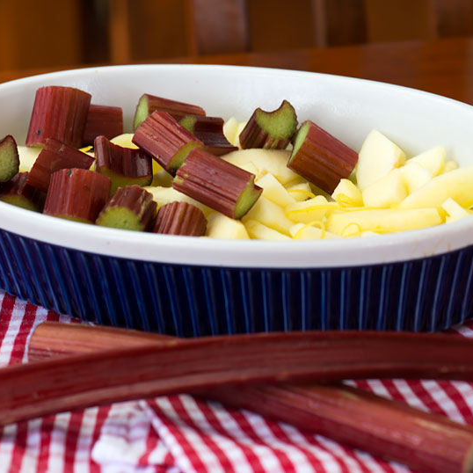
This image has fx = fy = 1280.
estimated 3D distance, the red rhubarb chunk @ x=217, y=184 to the yellow apple slice @ x=382, y=221 ... 75 millimetres.
pixel x=335, y=345 distance from pixel x=209, y=199 ... 114 millimetres.
more remote of pixel x=335, y=345 and pixel x=209, y=199 ... Pixel x=209, y=199.
the yellow apple slice @ x=382, y=221 distance to camera ... 567 millimetres.
distance pixel x=267, y=389 to pixel x=159, y=218 ... 106 millimetres.
the red rhubarb chunk @ x=217, y=184 range from camera ... 572 millimetres.
pixel x=267, y=389 depth from viewpoint ... 490 millimetres.
